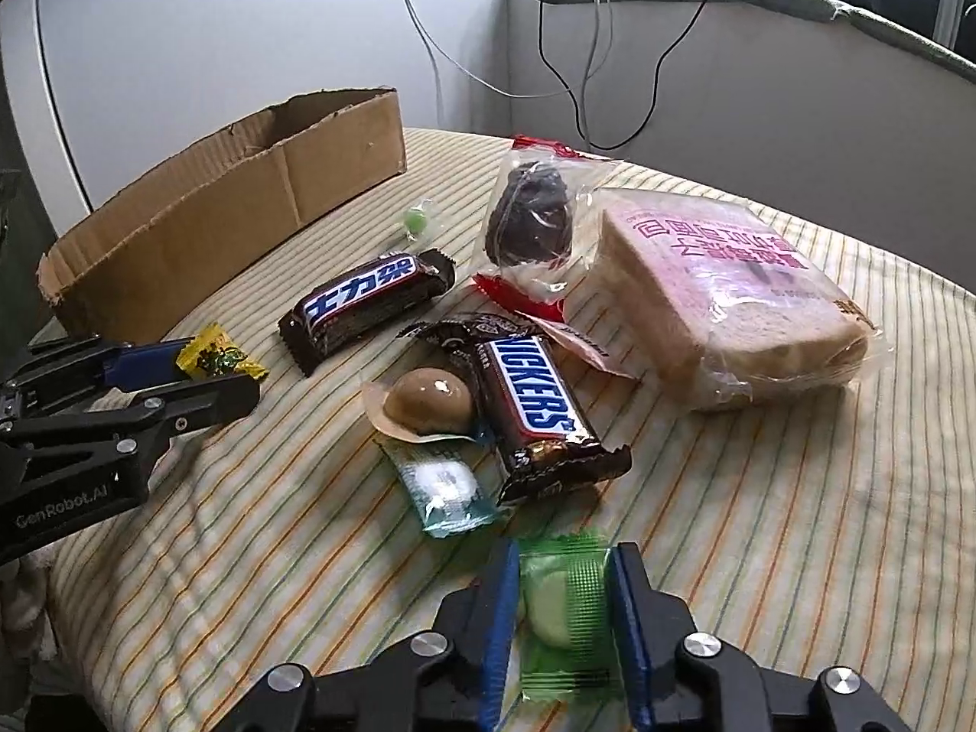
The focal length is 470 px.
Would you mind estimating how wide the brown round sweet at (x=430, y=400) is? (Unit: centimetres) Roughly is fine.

about 3 cm

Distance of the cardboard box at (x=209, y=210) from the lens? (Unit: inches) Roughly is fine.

about 7 in

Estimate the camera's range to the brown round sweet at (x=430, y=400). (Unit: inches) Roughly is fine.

about 5 in

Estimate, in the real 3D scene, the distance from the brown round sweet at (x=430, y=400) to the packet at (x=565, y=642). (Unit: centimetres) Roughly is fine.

about 8 cm

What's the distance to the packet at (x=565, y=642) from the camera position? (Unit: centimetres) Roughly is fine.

about 11 cm

